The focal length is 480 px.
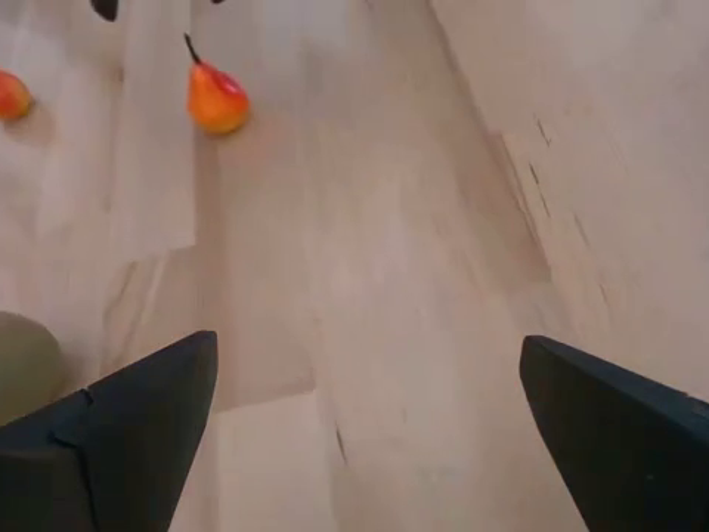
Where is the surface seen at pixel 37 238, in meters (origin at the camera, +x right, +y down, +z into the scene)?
(-0.165, -0.014, 0.241)

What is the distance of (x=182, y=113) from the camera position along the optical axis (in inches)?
10.23

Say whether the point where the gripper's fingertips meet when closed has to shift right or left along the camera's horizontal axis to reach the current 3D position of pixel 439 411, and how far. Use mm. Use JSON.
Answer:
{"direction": "right", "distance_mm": 23}

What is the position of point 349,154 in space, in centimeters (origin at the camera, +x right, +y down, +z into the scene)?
(-0.3, -5.1, 22.2)

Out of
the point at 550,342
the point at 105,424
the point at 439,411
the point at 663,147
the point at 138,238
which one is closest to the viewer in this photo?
the point at 105,424

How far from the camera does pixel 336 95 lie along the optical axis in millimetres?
240

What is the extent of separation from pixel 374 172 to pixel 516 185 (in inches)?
2.35

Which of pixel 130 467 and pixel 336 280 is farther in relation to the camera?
pixel 336 280

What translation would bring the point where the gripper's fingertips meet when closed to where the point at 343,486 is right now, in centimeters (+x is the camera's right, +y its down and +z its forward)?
(-0.9, 5.4, 5.0)

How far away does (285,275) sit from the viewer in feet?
0.66

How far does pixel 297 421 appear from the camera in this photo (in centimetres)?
17.2

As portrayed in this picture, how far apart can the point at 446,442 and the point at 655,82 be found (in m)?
0.17

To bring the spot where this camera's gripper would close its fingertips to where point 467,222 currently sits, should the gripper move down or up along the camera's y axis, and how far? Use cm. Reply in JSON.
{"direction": "up", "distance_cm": 3.7}

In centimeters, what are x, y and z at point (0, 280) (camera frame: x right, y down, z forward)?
(-18.0, 0.7, 23.4)

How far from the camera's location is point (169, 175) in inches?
9.47

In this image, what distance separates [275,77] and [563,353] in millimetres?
217

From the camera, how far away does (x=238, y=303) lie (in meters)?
0.20

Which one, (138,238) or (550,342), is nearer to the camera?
(550,342)

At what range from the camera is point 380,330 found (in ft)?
0.59

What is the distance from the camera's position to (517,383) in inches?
6.42

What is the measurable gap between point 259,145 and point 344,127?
1.72 inches

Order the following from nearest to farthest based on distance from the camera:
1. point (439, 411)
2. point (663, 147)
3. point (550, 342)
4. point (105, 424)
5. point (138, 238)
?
point (105, 424) < point (550, 342) < point (439, 411) < point (663, 147) < point (138, 238)

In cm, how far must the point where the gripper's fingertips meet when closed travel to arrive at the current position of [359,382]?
6.8

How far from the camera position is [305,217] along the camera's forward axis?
8.31 inches

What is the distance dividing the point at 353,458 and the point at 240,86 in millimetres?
182

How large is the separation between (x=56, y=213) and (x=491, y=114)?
22.4 cm
